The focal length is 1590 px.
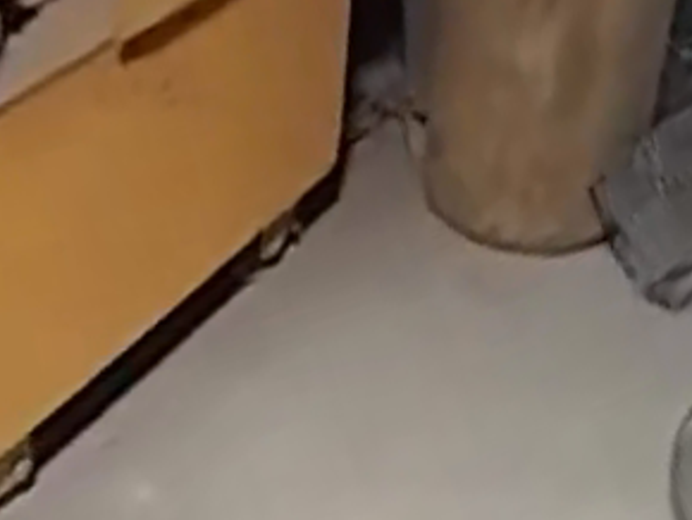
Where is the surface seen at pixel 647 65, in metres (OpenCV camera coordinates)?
(0.265, -0.171, 1.413)

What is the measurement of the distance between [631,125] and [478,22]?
17.0 centimetres

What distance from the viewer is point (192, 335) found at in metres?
1.42

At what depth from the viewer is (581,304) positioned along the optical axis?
57.68 inches

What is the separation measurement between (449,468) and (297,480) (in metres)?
0.12

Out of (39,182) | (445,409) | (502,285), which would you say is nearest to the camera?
(39,182)

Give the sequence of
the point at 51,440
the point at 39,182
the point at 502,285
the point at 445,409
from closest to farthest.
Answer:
1. the point at 39,182
2. the point at 51,440
3. the point at 445,409
4. the point at 502,285

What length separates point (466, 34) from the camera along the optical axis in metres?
1.45

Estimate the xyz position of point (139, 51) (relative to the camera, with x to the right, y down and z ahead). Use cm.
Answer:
(-14.2, -14.3, 108.0)

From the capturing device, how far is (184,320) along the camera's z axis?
1.39m

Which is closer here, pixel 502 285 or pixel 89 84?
pixel 89 84

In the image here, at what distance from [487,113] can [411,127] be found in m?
0.24

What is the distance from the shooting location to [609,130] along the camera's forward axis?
144.6cm

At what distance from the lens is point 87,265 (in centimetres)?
112.2

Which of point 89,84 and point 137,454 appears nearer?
point 89,84

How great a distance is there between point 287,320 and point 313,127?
0.20m

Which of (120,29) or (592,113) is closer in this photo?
(120,29)

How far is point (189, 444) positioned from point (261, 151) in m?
0.25

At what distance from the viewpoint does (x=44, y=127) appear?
101.6 centimetres

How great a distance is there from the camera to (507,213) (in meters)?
1.55

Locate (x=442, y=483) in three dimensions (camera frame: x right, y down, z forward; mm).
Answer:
(78, 182, 1305)

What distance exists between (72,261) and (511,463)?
418mm

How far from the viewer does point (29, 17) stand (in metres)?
1.06
